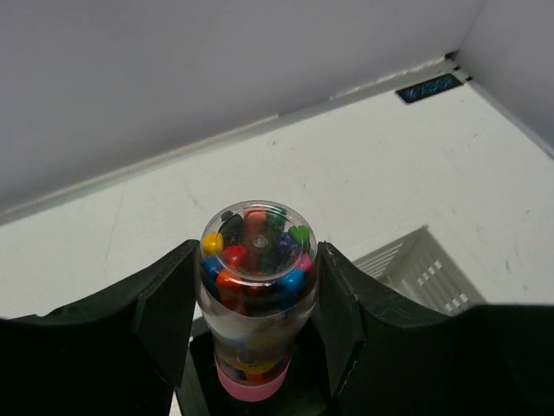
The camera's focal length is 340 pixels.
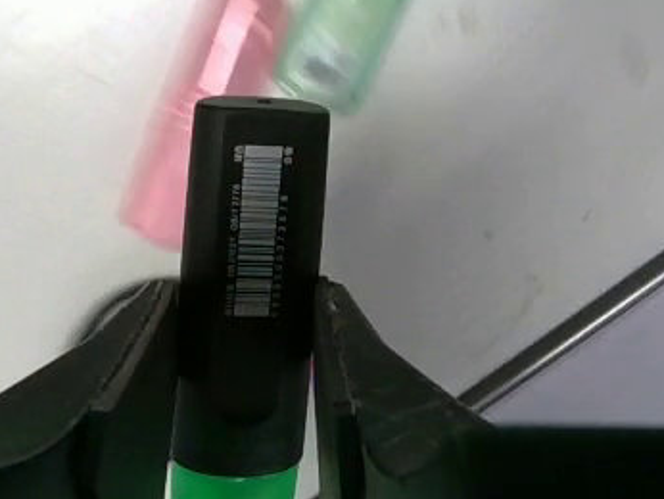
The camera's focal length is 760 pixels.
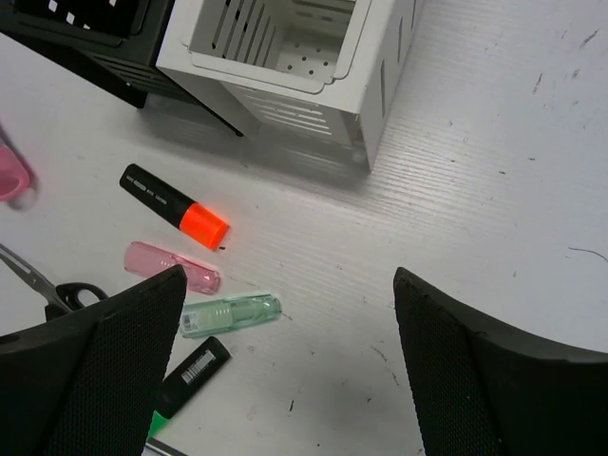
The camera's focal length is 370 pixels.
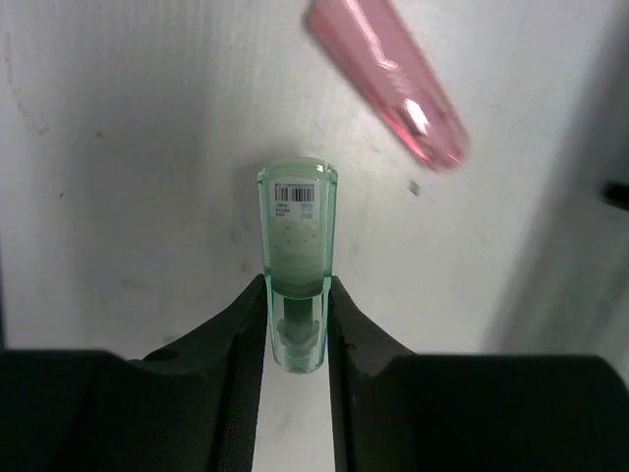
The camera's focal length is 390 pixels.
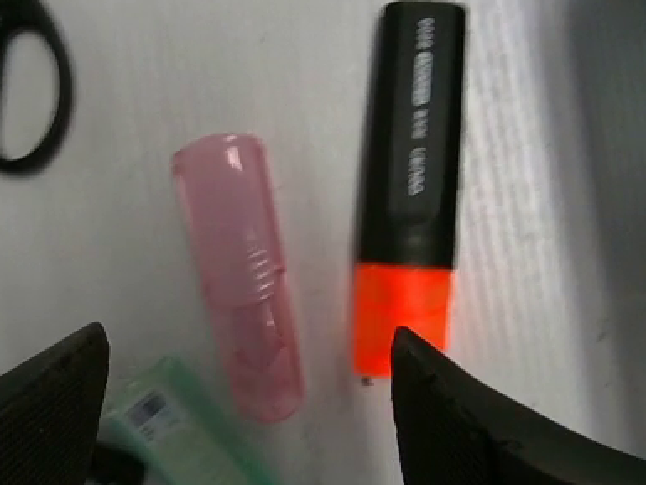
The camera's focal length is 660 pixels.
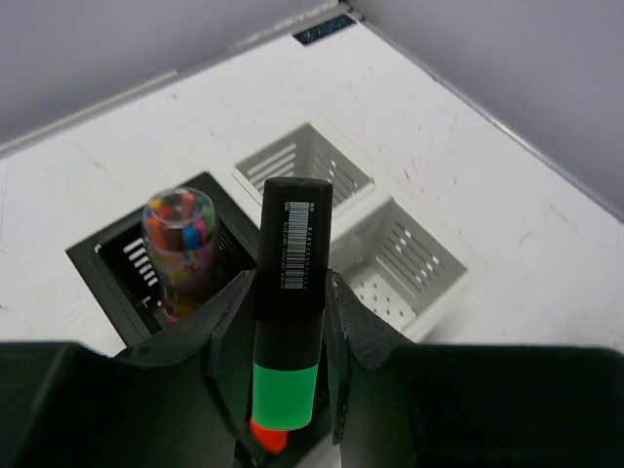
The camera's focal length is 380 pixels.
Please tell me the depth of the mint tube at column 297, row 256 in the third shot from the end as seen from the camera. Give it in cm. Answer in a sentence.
The mint tube at column 297, row 256 in the third shot from the end appears at a camera distance of 13.5 cm.
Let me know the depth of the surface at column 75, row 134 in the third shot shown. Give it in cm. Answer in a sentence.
Seen from the camera, the surface at column 75, row 134 in the third shot shown lies at a depth of 34.4 cm.
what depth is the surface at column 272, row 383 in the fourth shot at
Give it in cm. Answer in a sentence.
Measured from the camera, the surface at column 272, row 383 in the fourth shot is 21.9 cm away.
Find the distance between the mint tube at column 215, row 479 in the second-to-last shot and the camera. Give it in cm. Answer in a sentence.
The scene depth at the mint tube at column 215, row 479 in the second-to-last shot is 19.1 cm.
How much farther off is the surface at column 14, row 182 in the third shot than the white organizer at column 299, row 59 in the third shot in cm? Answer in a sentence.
Subtracting the depth of the white organizer at column 299, row 59 in the third shot from that of the surface at column 14, row 182 in the third shot gives 6.1 cm.
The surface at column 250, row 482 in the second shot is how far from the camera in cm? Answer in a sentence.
The camera is separated from the surface at column 250, row 482 in the second shot by 13.6 cm.
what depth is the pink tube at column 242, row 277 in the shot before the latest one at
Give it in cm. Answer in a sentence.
The pink tube at column 242, row 277 in the shot before the latest one sits 19.1 cm from the camera.
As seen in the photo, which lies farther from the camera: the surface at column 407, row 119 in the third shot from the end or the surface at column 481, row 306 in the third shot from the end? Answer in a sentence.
Looking at the surface at column 407, row 119 in the third shot from the end and the surface at column 481, row 306 in the third shot from the end, the one further back is the surface at column 481, row 306 in the third shot from the end.
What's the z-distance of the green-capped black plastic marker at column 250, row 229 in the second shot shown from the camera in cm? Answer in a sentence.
Relative to the camera, the green-capped black plastic marker at column 250, row 229 in the second shot shown sits at a depth of 13.2 cm.
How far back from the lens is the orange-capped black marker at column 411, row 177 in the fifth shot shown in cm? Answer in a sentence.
The orange-capped black marker at column 411, row 177 in the fifth shot shown has a depth from the camera of 18.3 cm.
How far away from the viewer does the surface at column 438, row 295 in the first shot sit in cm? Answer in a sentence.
Looking through the camera, the surface at column 438, row 295 in the first shot is about 26.8 cm away.
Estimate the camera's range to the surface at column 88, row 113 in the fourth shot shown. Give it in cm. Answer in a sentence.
In camera coordinates, the surface at column 88, row 113 in the fourth shot shown has a depth of 15.6 cm.
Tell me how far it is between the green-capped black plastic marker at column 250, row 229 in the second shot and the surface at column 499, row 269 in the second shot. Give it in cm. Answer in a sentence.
The estimated distance from the surface at column 499, row 269 in the second shot to the green-capped black plastic marker at column 250, row 229 in the second shot is 12.5 cm.
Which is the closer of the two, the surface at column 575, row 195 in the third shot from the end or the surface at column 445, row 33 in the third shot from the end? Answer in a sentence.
Of the surface at column 575, row 195 in the third shot from the end and the surface at column 445, row 33 in the third shot from the end, the one in front from the camera's view is the surface at column 445, row 33 in the third shot from the end.
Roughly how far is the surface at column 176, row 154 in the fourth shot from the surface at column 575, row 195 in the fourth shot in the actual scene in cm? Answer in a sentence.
In the real scene, the surface at column 176, row 154 in the fourth shot and the surface at column 575, row 195 in the fourth shot are separated by 19.6 cm, point to point.
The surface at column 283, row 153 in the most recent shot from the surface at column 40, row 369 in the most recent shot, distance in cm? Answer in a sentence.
The surface at column 283, row 153 in the most recent shot and the surface at column 40, row 369 in the most recent shot are 29.8 cm apart.
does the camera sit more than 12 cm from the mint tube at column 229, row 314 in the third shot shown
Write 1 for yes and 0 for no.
1
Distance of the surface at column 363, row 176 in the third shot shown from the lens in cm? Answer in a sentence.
The surface at column 363, row 176 in the third shot shown sits 28.9 cm from the camera.
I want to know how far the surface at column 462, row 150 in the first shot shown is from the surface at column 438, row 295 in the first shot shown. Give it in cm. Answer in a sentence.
Measured in 3D, the distance from the surface at column 462, row 150 in the first shot shown to the surface at column 438, row 295 in the first shot shown is 26.4 cm.
